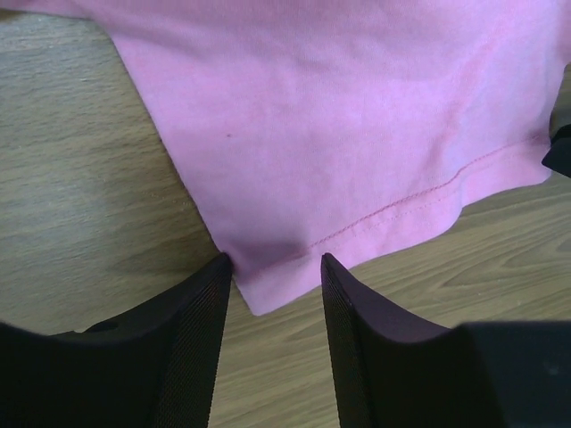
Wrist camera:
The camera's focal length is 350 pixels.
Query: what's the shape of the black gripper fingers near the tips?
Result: they narrow to pointed tips that angle in toward each other.
Query: Give me the depth of the surface at x=506, y=329. (in metres) Tell me briefly.
Result: 0.033 m, roughly.
Query: Give the depth of the surface at x=282, y=278 relative to the camera. (in metres) Tell me briefly.
Result: Looks like 0.166 m.
Query: does the camera sit more than 0.3 m from the pink shirt seen at x=339, y=107
Answer yes or no.
Result: No.
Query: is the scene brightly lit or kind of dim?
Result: kind of dim
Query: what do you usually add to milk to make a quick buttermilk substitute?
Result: lemon juice or vinegar
Query: Length of the straight line joining the pink shirt seen at x=339, y=107 and the table seen at x=72, y=178? (in metres) Tell me briefly.
Result: They're about 0.101 m apart.
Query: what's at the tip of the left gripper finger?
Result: the edge of the pink fabric, near its corner, is right at the tip.
